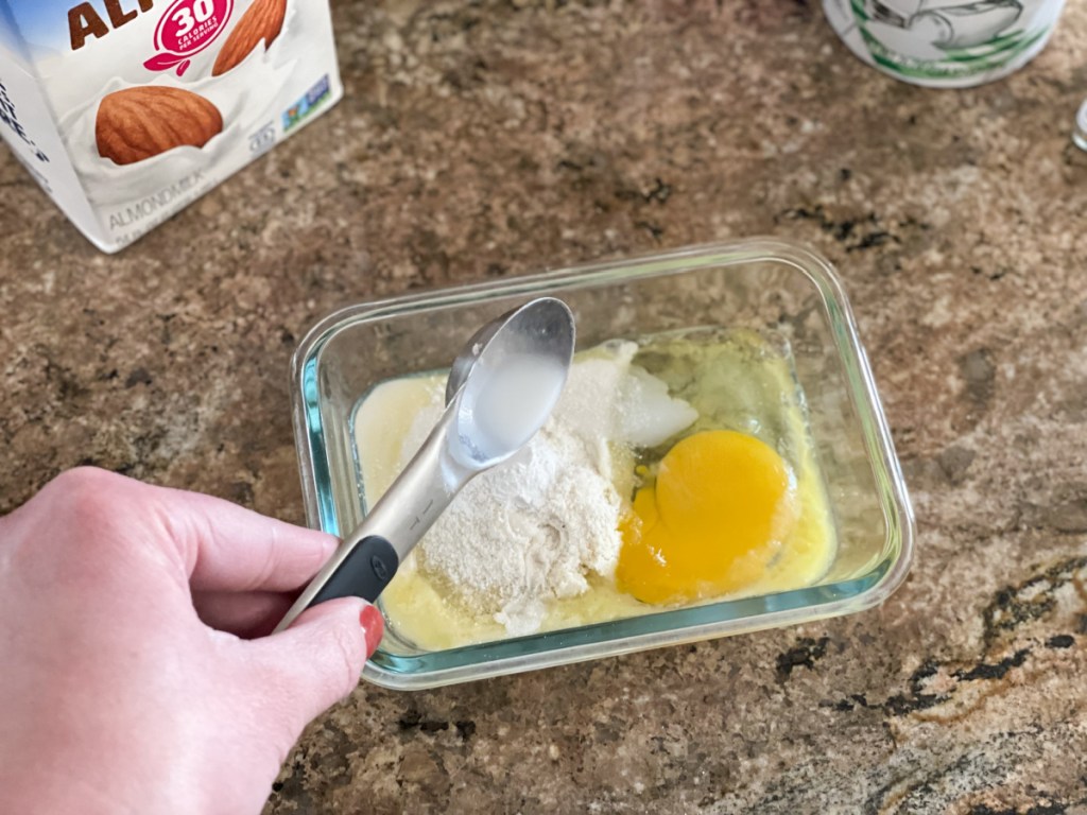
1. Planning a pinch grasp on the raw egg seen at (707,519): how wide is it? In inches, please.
roughly 1.6 in
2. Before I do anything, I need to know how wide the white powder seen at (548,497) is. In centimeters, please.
roughly 6.5 cm
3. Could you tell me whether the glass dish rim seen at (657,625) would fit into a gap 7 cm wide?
no
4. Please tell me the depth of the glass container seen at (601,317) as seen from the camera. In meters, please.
roughly 0.488 m
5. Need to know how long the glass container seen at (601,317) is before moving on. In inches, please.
roughly 6.5 in
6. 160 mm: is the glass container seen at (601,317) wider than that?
no
